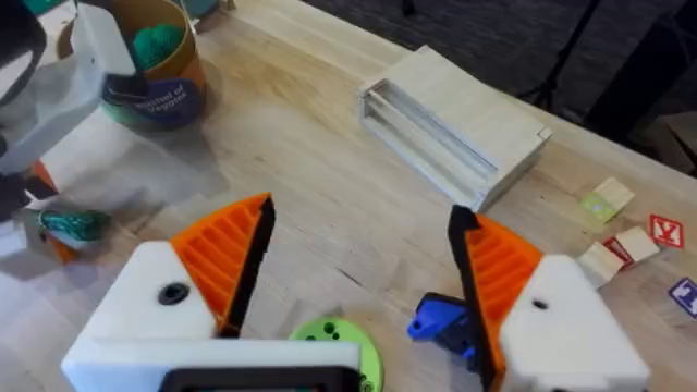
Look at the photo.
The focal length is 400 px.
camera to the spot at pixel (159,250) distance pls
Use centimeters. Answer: 13.2 centimeters
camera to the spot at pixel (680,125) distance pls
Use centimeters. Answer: 142.8 centimeters
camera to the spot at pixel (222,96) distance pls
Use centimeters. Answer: 51.5 centimeters
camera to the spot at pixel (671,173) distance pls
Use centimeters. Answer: 45.1 centimeters
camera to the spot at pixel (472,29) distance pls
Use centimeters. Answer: 185.4 centimeters
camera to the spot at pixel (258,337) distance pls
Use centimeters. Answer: 36.2 centimeters
